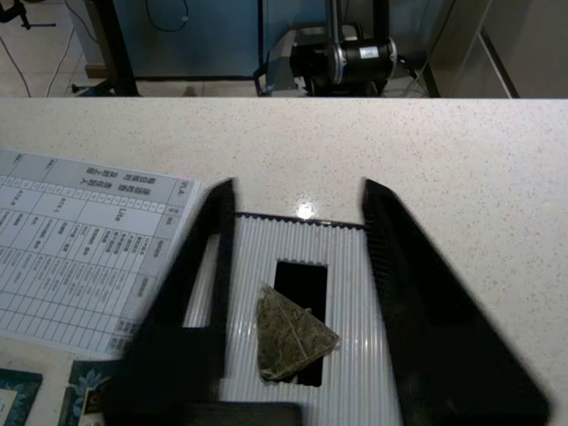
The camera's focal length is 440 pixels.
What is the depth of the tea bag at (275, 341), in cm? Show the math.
True span ≈ 3.9 cm
Endpoints: (257, 360), (308, 307)
Apparent span = √((308 - 257)² + (360 - 307)²) = 74 px
Depth = focal length · true span / apparent span = 440 · 3.9 / 74 = 23.2 cm
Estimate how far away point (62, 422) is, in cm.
34.6
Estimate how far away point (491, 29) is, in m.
1.28
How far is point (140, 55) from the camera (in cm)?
192.2
